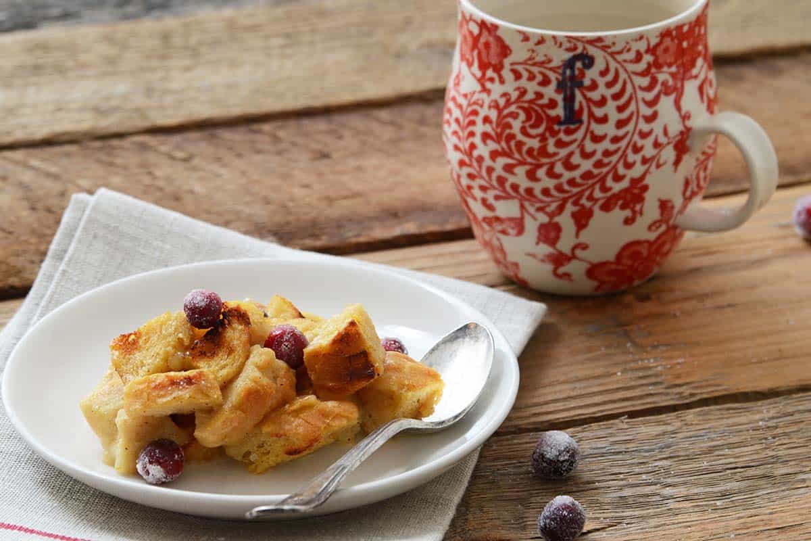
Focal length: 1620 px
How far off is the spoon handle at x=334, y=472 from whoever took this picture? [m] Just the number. 0.475
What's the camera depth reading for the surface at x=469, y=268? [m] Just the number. 0.660
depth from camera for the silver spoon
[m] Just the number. 0.541
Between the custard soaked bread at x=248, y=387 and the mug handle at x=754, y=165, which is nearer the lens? custard soaked bread
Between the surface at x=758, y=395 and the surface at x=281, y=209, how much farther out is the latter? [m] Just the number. 0.134
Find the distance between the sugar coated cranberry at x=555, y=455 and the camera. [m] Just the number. 0.519
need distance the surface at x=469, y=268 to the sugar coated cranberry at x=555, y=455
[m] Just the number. 0.156
